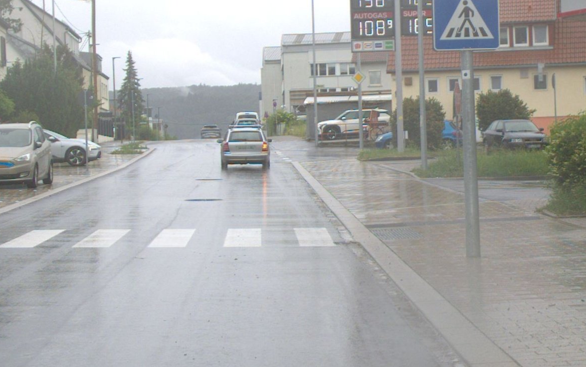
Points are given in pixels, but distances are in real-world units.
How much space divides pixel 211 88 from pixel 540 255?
13.7 ft

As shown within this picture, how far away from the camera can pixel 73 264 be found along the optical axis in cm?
2986

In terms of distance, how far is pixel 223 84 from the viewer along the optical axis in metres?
19.5

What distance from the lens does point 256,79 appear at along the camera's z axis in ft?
64.0

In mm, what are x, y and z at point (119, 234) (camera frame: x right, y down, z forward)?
(-2474, 724, 24522)

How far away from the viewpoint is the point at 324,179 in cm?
1961

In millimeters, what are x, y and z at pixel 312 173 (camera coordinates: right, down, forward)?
(222, -113, 19568)

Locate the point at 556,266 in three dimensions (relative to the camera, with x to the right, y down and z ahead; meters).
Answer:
(2.76, 0.86, 18.00)

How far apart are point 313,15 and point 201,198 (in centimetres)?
242

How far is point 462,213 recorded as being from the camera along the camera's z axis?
27.9m

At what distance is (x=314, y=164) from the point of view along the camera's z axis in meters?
19.5

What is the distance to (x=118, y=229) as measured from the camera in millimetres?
25860

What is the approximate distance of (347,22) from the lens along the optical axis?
1946cm

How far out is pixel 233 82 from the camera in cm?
1959

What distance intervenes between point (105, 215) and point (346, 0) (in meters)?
11.5
